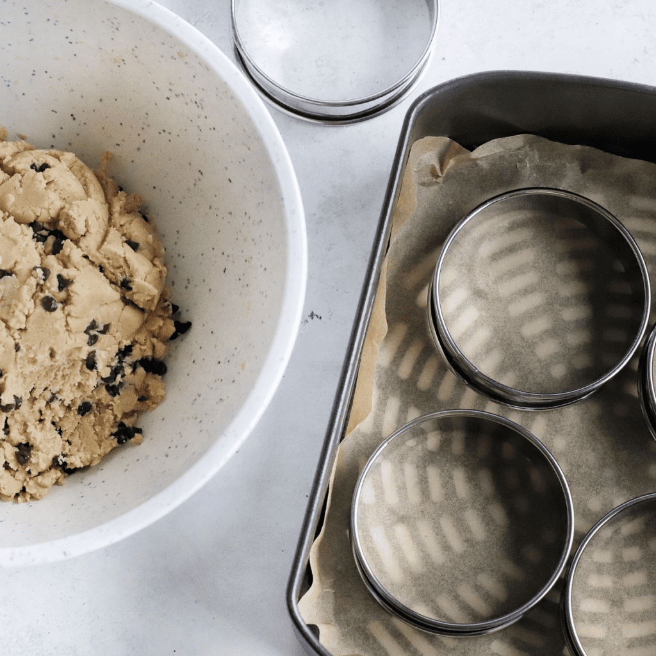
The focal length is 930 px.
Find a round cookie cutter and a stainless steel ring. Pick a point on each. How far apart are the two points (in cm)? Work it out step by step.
Round cookie cutter: pixel (460, 522), depth ≈ 38.3 cm
Stainless steel ring: pixel (474, 449), depth ≈ 38.7 cm
Difference across the image ≈ 3.0 cm
Depth difference = 38.7 - 38.3 = 0.4 cm
Distance = sqrt(difference across the image^2 + depth difference^2) = sqrt(3.0^2 + 0.4^2) = 3.0 cm
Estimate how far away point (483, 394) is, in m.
0.393
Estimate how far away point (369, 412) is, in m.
0.390
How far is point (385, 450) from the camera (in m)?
0.381
